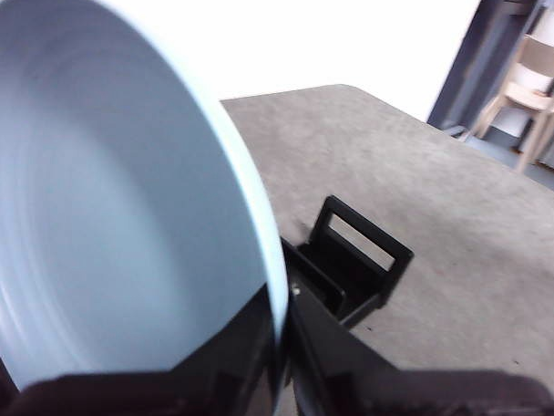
the blue plate at (113,199) depth estimate (cm) ... 17.5
pixel (121,341) depth estimate (cm) ... 19.0
pixel (511,410) depth estimate (cm) ... 5.2
pixel (323,84) depth estimate (cm) ... 103.7
pixel (335,94) depth estimate (cm) ... 100.7
pixel (391,148) depth estimate (cm) ... 82.1
further back: pixel (391,348) or pixel (465,266) ... pixel (465,266)
